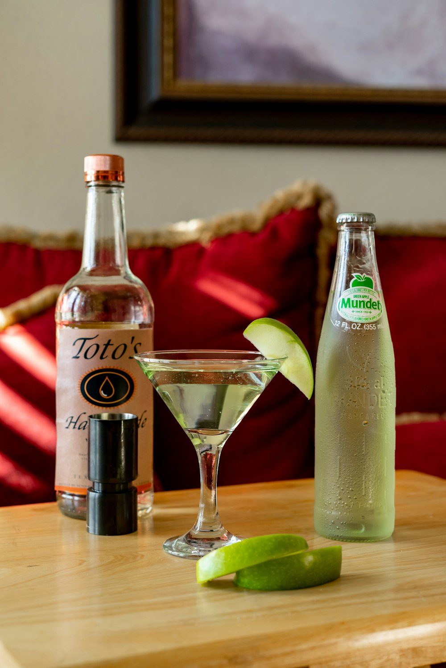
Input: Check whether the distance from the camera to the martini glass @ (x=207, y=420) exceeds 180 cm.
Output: No.
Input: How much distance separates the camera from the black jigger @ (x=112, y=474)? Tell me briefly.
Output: It's 84.2 cm away.
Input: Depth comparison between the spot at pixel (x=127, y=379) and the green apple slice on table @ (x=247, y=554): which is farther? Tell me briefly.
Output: The spot at pixel (x=127, y=379) is the farther one.
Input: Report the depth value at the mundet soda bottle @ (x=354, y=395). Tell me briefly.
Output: 82.5 cm or so.
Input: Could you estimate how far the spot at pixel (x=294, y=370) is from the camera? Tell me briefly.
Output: 84.0 cm.
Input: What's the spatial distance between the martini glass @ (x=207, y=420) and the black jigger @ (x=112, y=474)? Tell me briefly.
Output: Around 9.4 cm, point to point.
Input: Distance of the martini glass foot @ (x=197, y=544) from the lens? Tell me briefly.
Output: Looks like 80.1 cm.
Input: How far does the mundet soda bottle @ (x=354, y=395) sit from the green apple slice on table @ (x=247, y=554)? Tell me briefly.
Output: roughly 16.6 cm
